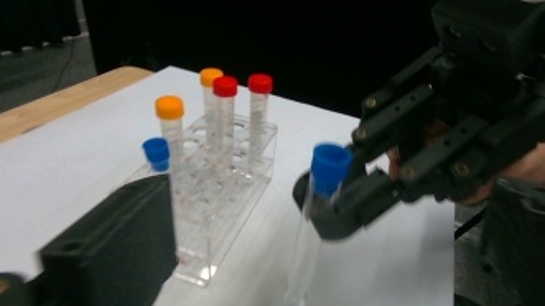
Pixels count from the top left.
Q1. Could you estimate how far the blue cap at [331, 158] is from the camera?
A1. about 156 mm

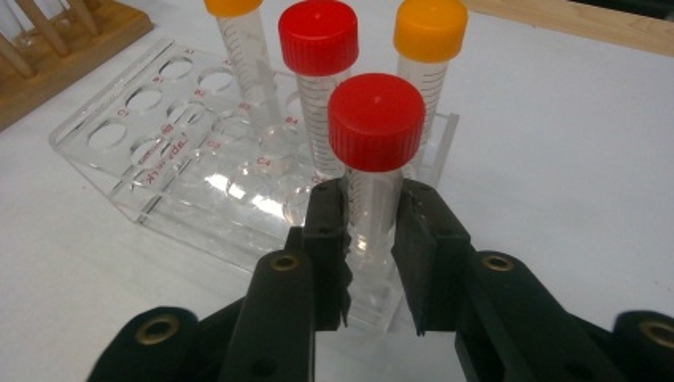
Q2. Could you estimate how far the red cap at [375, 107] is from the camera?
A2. about 58 mm

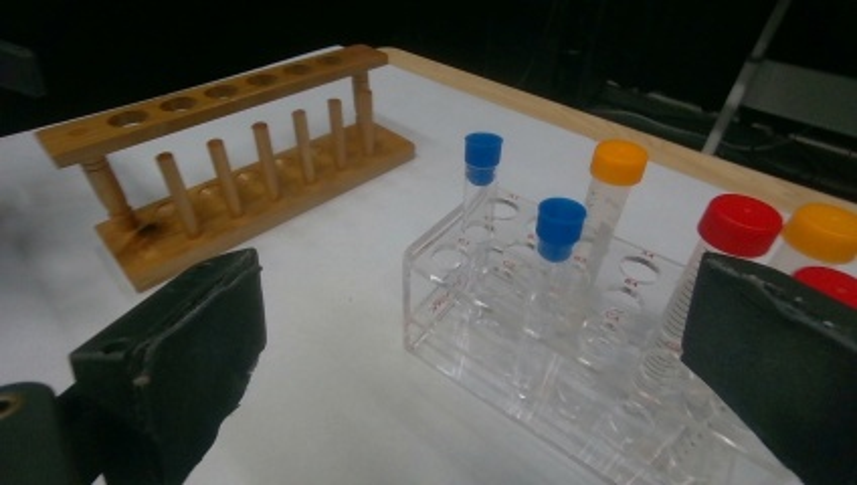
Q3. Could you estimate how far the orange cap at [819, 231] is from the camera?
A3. about 143 mm

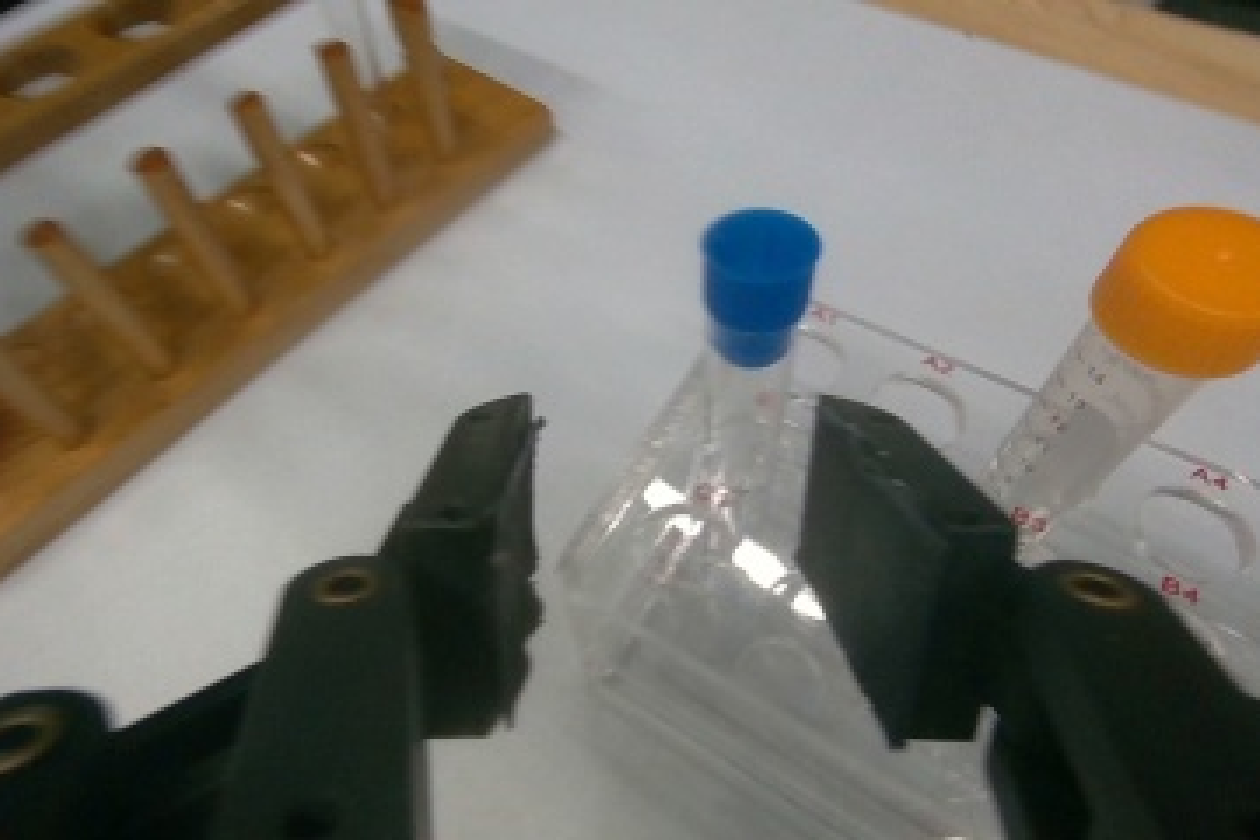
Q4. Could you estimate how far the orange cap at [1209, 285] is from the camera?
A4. about 91 mm

